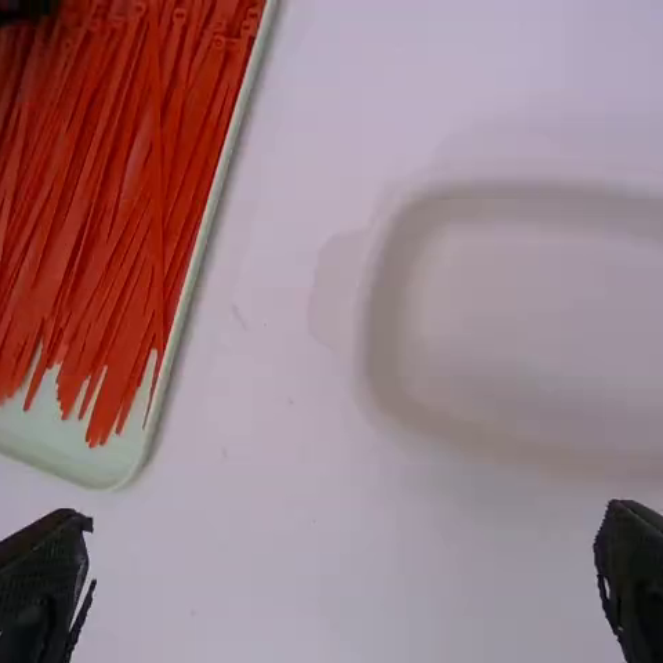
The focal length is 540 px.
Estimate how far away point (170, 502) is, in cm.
32.7
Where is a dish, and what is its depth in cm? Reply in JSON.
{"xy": [561, 333], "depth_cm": 27.9}
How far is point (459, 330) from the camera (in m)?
0.292
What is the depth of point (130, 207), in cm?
34.5
